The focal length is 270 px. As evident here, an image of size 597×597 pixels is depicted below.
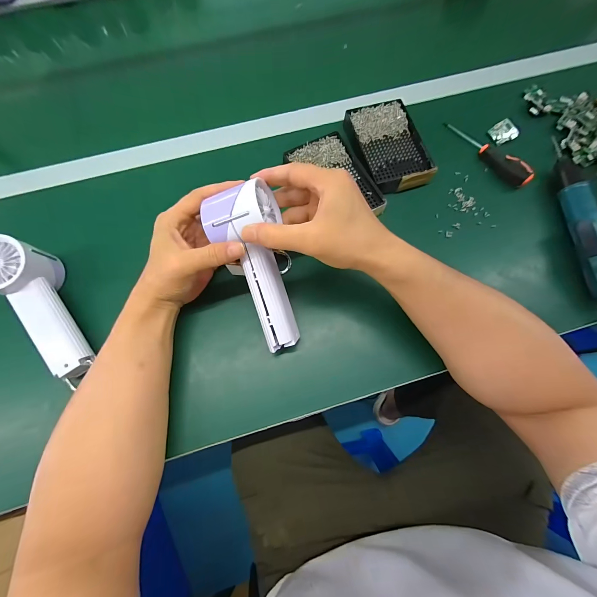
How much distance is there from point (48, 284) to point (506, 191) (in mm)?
622

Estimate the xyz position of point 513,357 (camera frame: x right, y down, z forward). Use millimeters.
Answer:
(194, 53, 245)

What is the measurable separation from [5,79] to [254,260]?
2.989 feet

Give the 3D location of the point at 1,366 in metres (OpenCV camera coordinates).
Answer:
(-0.370, 0.085, 0.339)

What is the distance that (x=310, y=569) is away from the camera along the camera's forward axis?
338 millimetres

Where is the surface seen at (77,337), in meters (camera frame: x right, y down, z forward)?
(-0.254, 0.044, 0.312)

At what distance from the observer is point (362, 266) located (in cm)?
25.2

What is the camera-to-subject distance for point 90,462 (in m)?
0.23

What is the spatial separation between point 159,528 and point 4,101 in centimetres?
131.6

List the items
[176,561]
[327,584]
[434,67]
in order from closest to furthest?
1. [327,584]
2. [176,561]
3. [434,67]

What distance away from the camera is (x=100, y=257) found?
1.397 feet

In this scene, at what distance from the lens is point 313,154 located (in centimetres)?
38.5

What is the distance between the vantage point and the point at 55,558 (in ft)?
0.67

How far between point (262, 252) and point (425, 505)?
0.45m

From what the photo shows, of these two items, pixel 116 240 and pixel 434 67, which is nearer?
pixel 116 240

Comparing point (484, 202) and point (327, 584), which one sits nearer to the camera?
point (327, 584)

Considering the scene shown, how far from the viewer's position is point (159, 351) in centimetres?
28.5

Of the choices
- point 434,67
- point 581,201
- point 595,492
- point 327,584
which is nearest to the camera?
point 595,492

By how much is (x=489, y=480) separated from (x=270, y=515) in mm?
321

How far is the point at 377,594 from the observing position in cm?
28.6

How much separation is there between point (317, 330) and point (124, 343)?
0.671ft

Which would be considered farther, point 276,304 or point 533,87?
point 533,87

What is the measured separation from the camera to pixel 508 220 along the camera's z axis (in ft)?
1.25
